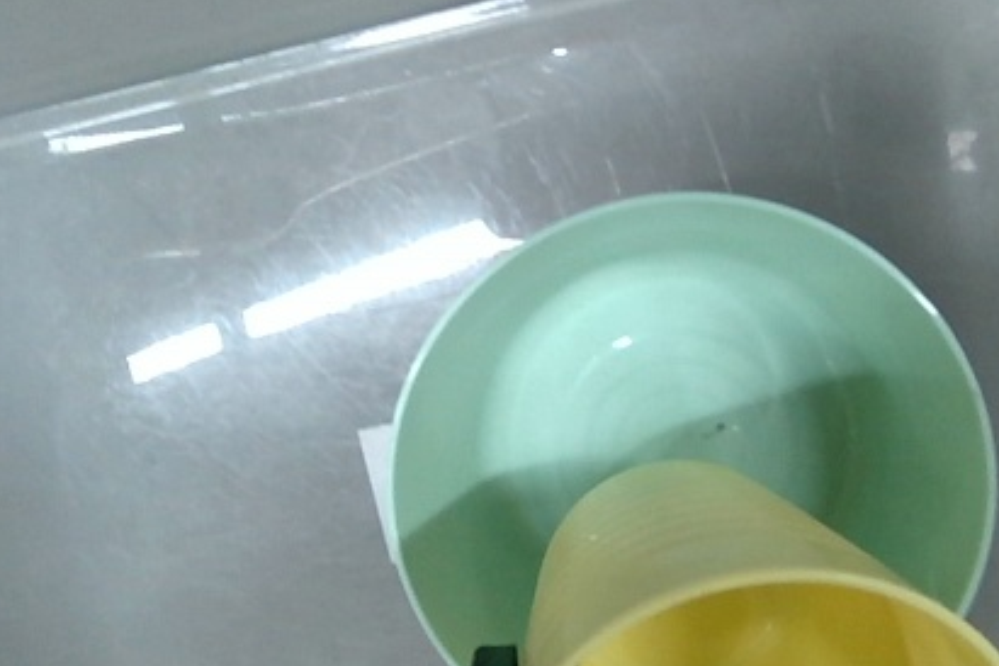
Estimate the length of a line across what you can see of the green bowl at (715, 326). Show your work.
True span ≈ 12.2 cm
Edge pixels: (395, 453), (977, 382)
Span in the image = √((977 - 395)² + (453 - 382)²) = 586 px
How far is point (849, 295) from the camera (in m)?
0.205
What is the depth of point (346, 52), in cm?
22.0
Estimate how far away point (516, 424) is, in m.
0.228
